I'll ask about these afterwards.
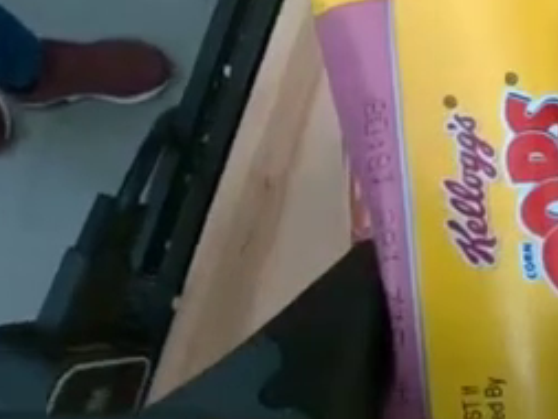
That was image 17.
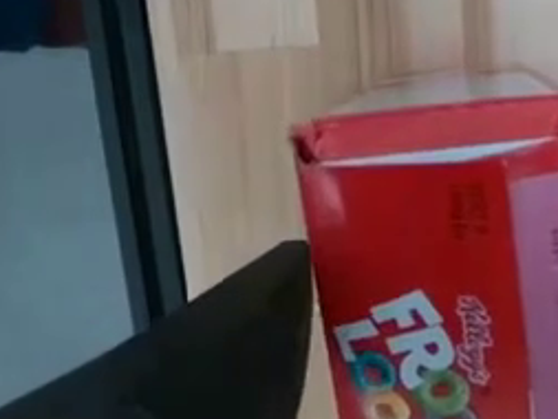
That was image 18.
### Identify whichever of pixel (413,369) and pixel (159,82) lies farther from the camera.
Pixel (159,82).

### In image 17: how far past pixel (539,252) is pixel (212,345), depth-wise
155 millimeters.

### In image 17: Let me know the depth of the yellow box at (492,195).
78 millimeters.

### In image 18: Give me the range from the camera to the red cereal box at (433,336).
97 millimeters.

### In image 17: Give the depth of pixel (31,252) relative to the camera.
1133 millimeters.

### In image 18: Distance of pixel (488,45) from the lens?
200 millimeters.

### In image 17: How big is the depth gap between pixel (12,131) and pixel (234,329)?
938 millimeters.

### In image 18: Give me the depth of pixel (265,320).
81 millimeters.

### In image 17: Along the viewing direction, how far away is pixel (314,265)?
228 millimeters.

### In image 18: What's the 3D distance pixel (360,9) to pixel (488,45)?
40 millimeters.

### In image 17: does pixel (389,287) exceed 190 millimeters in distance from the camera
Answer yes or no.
No.

